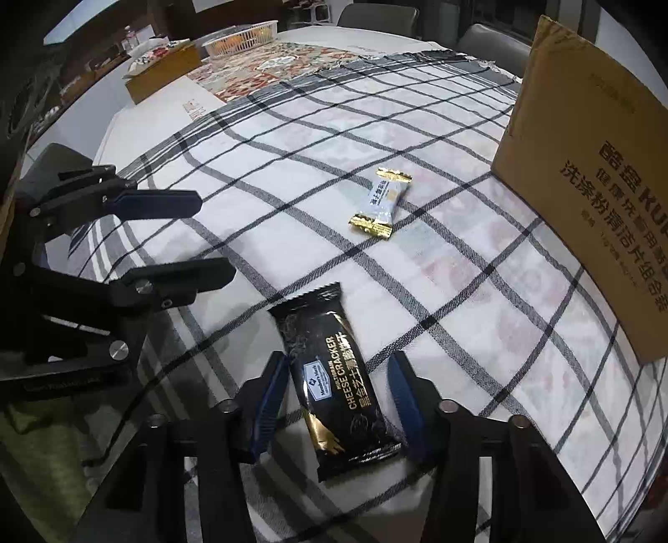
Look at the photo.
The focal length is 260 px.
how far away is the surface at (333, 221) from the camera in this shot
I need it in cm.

16.3

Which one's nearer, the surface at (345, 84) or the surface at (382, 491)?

surface at (382, 491)

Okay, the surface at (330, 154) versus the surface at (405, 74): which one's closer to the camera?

surface at (330, 154)

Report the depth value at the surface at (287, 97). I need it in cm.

25.7

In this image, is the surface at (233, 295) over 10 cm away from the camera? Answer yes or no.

Yes

